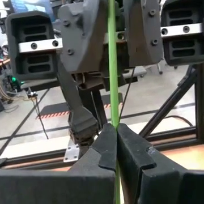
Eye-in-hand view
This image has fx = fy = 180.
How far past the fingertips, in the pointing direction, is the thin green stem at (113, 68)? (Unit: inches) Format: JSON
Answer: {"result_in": 0.7}
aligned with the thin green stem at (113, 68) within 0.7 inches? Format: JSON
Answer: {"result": false}
